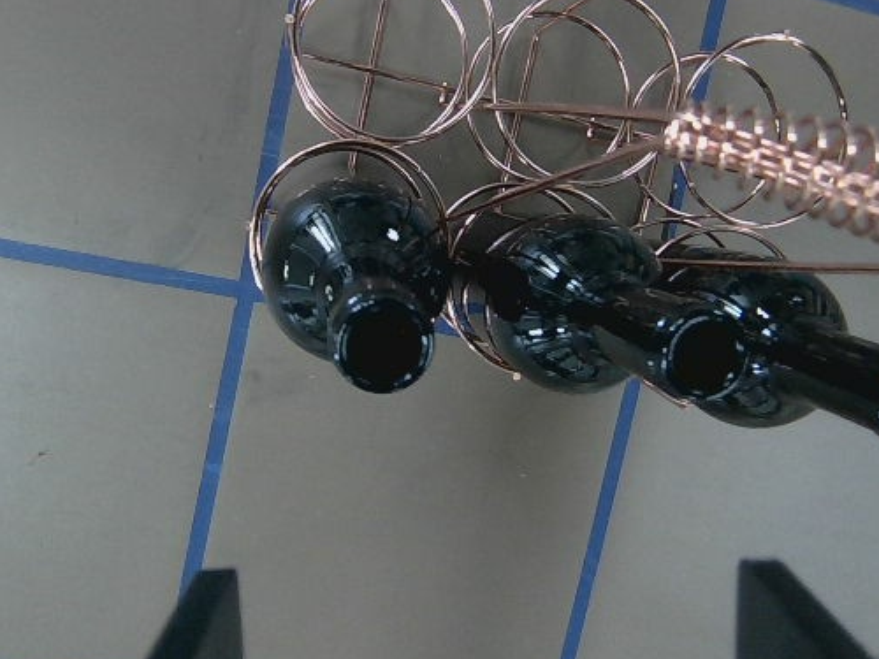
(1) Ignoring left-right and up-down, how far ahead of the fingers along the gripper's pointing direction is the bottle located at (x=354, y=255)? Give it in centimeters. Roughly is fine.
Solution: 13 cm
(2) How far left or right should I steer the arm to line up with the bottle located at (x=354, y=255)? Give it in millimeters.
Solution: 36 mm to the left
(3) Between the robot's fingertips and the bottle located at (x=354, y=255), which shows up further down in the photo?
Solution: the robot's fingertips
